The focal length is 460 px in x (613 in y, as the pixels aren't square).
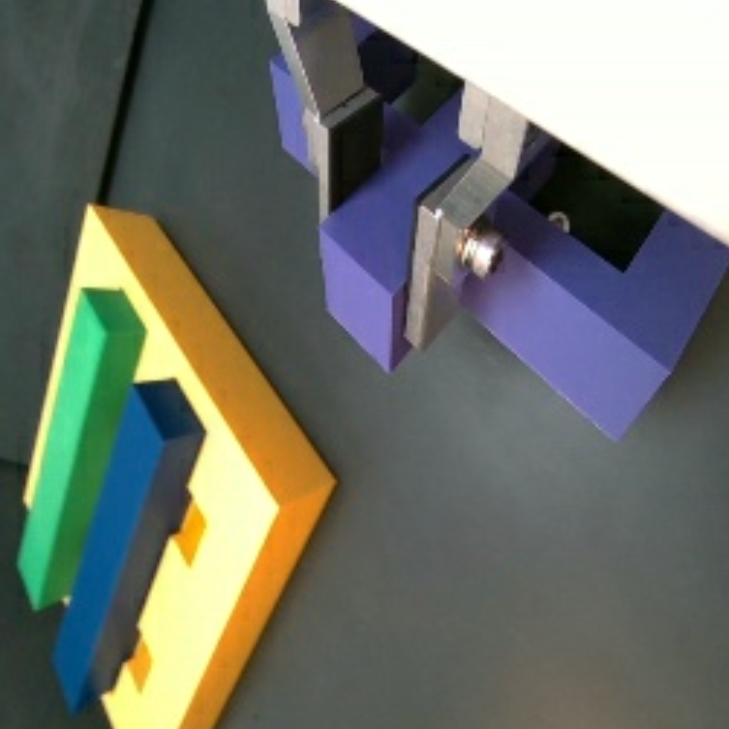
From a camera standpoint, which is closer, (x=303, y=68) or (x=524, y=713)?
(x=303, y=68)

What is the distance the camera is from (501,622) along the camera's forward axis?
0.226 meters

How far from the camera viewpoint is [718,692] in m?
0.179

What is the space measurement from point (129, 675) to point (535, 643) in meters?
0.284

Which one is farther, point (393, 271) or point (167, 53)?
point (167, 53)

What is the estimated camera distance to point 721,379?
0.175 metres

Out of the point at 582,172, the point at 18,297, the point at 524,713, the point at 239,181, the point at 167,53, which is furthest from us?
the point at 18,297

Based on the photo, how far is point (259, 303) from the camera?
0.309m

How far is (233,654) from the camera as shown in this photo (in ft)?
0.979

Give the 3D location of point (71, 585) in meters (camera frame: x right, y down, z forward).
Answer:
(-0.235, 0.133, 0.357)

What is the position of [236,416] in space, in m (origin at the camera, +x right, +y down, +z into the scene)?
(-0.073, 0.023, 0.260)

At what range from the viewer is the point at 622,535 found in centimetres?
19.5

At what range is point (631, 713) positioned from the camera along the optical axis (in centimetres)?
19.6

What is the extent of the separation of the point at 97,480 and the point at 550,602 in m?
0.300

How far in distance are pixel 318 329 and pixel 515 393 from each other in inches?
4.82

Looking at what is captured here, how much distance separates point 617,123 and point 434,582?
0.700 ft

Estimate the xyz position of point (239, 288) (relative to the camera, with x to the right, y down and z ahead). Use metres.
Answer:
(-0.088, -0.040, 0.319)

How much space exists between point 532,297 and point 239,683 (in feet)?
1.019

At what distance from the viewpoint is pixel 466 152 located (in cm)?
16.0

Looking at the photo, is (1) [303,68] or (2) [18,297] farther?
(2) [18,297]

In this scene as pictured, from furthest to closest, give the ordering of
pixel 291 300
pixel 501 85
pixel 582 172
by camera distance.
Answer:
pixel 291 300, pixel 582 172, pixel 501 85

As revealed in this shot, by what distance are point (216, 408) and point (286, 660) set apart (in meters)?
0.147

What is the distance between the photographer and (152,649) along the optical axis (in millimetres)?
304
